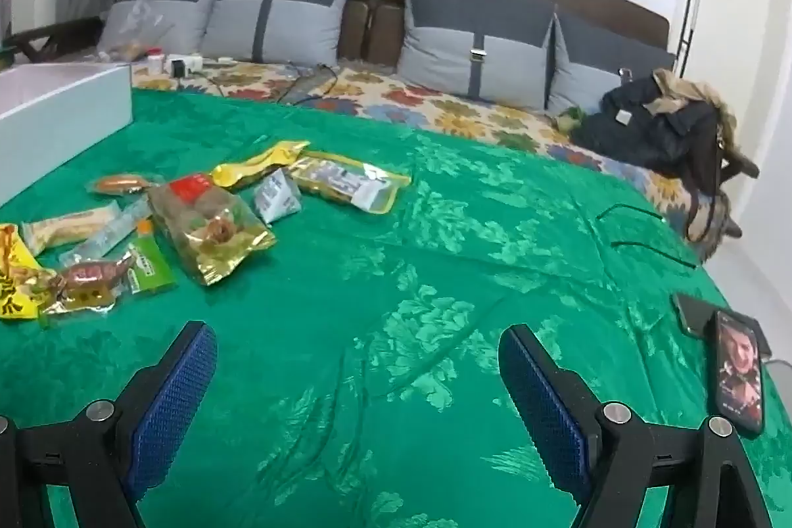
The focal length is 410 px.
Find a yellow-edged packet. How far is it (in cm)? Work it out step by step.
Position in the image: (338, 177)
Edge pixels: (293, 163), (395, 197)
Apparent size = √((395 − 293)² + (197 − 163)²) = 108 px
Real size ≈ 12.6 cm
Depth = focal length × real size ÷ apparent size = 410 × 12.6 ÷ 108 = 47.8 cm
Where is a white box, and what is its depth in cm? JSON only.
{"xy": [28, 124], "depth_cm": 36.3}
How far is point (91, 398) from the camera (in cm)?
19.7
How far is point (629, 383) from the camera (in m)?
0.25
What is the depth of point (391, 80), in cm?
137.6
